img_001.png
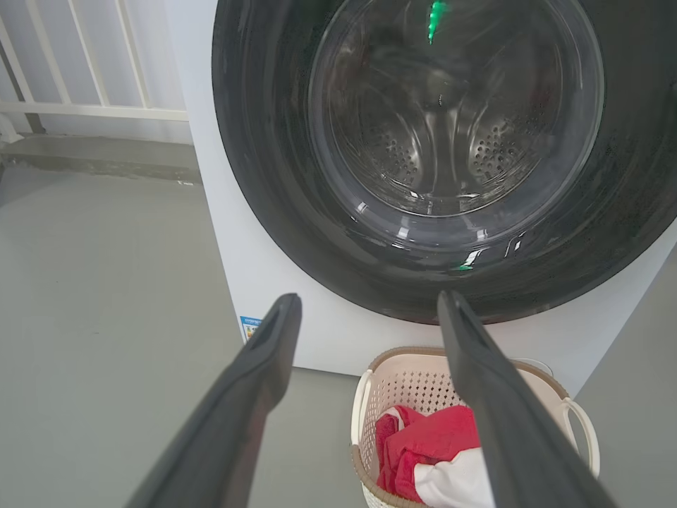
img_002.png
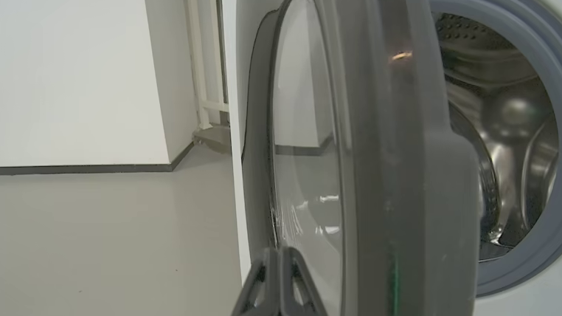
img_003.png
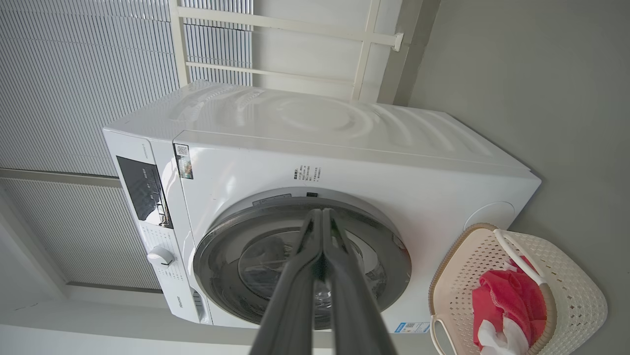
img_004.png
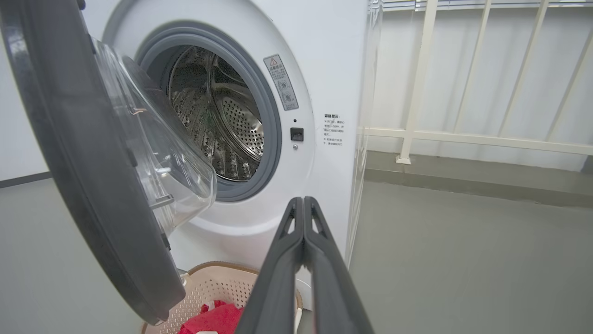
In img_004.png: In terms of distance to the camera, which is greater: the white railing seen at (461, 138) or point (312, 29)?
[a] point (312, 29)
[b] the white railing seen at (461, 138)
b

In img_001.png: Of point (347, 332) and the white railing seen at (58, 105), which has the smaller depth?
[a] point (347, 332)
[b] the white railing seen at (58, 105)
a

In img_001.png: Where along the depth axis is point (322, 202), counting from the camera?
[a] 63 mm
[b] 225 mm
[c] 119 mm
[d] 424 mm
d

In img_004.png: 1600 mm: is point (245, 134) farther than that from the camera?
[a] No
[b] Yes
a

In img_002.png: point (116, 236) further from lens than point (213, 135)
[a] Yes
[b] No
b

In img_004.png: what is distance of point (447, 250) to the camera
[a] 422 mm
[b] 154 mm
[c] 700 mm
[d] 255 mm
c

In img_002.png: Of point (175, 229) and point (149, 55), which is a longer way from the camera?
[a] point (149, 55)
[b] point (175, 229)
a

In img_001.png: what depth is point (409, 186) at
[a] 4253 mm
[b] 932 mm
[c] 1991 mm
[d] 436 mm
d

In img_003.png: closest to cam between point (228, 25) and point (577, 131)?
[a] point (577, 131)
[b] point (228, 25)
a

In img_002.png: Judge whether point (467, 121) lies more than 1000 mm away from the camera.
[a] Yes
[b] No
b

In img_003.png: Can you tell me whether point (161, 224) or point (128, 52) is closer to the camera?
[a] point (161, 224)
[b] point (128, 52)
a

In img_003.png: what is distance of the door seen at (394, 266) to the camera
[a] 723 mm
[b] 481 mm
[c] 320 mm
b

